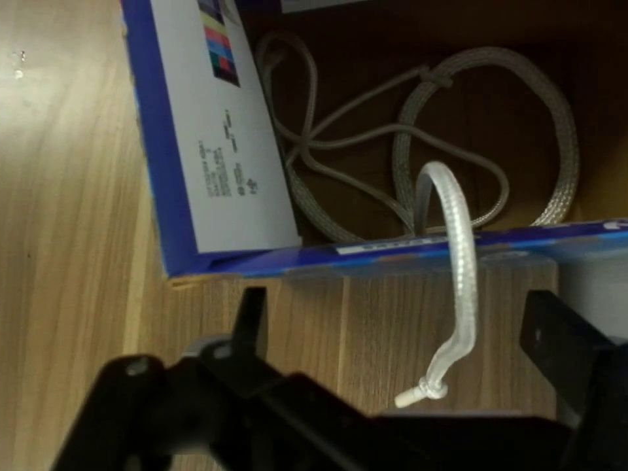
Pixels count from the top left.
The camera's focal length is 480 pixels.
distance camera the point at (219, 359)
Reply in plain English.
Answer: It's 11.1 centimetres away.
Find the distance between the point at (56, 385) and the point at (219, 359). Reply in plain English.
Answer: Just about 31.8 centimetres.
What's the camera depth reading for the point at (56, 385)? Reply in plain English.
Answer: It's roughly 36.3 centimetres from the lens.
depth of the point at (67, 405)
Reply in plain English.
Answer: Roughly 36.1 centimetres.
